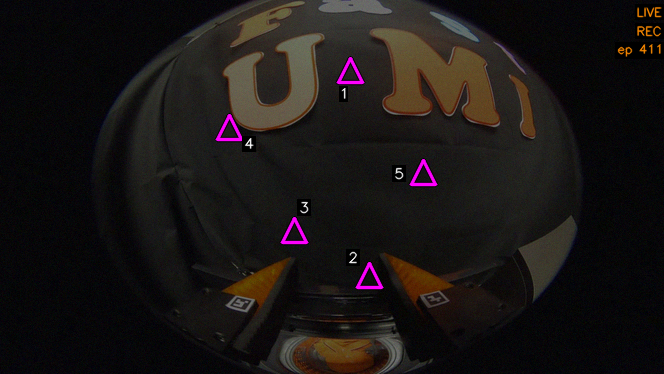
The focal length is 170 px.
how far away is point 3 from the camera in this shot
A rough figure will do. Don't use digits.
fifty-nine centimetres
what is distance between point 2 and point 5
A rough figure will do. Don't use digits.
fifty-eight centimetres
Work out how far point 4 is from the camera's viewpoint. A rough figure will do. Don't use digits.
forty-two centimetres
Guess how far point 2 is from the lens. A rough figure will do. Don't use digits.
sixty-seven centimetres
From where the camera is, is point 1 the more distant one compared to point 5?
no
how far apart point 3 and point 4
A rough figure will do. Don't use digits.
forty-eight centimetres
